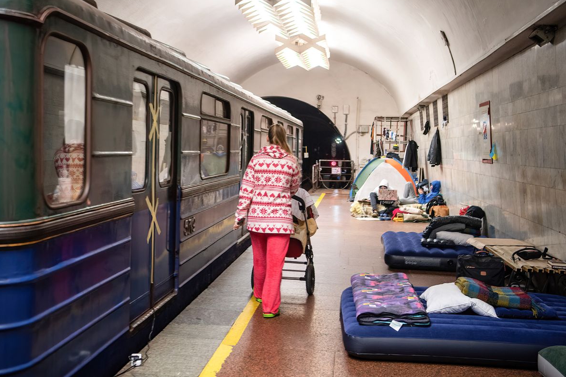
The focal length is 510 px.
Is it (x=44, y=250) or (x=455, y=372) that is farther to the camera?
(x=455, y=372)

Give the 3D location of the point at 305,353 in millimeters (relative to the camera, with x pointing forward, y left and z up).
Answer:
(4256, -184, -1363)

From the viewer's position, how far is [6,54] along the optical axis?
2.56m

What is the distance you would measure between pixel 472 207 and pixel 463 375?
5449mm

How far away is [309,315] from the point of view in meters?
5.24

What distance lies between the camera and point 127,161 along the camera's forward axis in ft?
12.2

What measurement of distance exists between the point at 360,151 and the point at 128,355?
18897 millimetres

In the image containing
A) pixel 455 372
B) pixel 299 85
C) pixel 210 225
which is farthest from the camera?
pixel 299 85

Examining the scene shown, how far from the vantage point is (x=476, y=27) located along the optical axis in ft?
25.8

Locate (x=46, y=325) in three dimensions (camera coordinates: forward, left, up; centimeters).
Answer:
(277, 127, -74)

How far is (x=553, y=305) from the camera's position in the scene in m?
4.80

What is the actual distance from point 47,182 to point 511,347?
3.50 meters

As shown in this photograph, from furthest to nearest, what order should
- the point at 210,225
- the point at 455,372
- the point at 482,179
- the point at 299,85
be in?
1. the point at 299,85
2. the point at 482,179
3. the point at 210,225
4. the point at 455,372

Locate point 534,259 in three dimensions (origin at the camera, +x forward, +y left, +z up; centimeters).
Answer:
(556, -272, -76)

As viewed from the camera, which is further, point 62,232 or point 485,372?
point 485,372

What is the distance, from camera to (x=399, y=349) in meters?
4.06

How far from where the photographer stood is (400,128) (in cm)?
2026

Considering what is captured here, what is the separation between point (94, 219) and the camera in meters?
3.22

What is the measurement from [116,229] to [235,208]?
425 centimetres

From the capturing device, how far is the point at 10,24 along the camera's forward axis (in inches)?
102

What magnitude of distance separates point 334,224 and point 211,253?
5.84m

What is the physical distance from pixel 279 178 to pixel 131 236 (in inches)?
66.9
